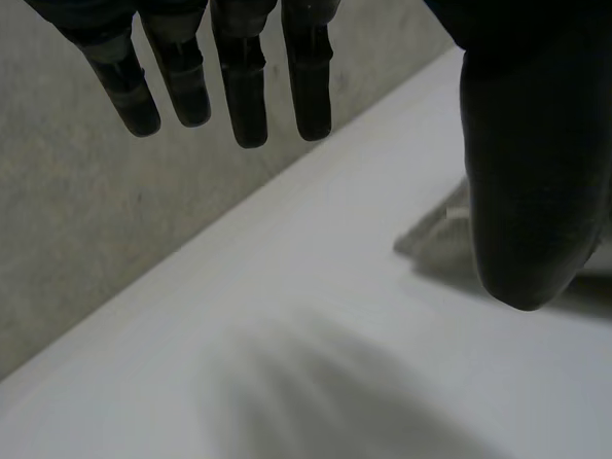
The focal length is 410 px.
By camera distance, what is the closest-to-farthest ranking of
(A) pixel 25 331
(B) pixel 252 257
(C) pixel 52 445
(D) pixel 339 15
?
1. (C) pixel 52 445
2. (B) pixel 252 257
3. (A) pixel 25 331
4. (D) pixel 339 15

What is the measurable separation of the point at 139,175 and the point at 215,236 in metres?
0.149

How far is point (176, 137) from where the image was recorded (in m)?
0.633

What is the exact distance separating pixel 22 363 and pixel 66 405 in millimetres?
251

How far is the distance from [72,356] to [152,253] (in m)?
0.193

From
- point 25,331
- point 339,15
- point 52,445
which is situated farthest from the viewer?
point 339,15

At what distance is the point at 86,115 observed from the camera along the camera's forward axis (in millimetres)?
571

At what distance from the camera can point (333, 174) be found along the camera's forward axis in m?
0.567

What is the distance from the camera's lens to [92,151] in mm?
579

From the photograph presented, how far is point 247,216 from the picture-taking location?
1.963ft

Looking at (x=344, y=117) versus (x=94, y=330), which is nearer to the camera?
(x=94, y=330)

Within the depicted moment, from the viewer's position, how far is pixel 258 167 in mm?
703

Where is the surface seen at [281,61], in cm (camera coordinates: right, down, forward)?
(-4.2, -28.9, 69.9)

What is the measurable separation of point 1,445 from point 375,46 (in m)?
0.816

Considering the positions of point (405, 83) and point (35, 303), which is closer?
point (35, 303)

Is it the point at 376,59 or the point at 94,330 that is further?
the point at 376,59

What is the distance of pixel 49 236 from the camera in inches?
22.28

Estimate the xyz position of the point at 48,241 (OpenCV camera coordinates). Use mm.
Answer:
(-359, 17, 566)

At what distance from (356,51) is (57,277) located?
2.091ft

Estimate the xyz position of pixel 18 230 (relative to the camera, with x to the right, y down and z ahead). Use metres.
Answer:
(-0.388, 0.001, 0.547)

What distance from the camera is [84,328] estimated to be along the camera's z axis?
1.812 ft

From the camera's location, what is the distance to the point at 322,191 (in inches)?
20.66

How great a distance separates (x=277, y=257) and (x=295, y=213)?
0.335 feet
